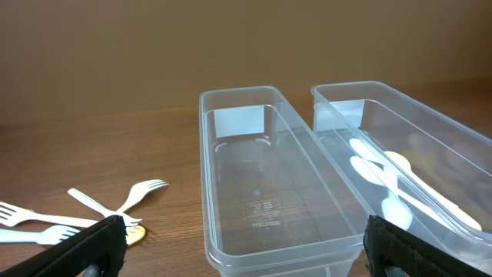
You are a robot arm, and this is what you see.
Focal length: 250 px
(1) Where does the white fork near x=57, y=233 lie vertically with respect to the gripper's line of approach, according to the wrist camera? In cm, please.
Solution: 15.4 cm down
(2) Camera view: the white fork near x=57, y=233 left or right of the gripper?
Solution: Left
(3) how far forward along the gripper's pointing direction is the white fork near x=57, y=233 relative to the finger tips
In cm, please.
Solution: About 14.0 cm
